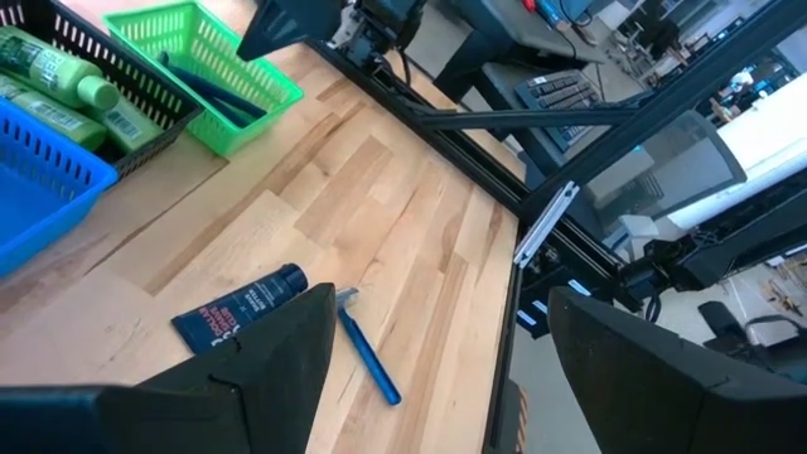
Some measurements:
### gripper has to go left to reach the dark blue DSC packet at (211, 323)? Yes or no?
yes

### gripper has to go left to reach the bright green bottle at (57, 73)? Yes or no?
yes

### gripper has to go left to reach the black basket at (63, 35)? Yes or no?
yes

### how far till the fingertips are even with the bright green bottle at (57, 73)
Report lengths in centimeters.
about 22.7 centimeters

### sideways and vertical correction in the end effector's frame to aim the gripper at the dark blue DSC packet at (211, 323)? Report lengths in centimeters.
left by 16.0 centimeters; down by 11.7 centimeters

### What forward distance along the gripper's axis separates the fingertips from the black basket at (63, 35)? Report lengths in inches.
about 11.0 inches

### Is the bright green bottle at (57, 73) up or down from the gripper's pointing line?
up

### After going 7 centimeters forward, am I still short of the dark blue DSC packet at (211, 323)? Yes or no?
yes

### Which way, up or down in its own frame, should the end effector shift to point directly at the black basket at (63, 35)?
up

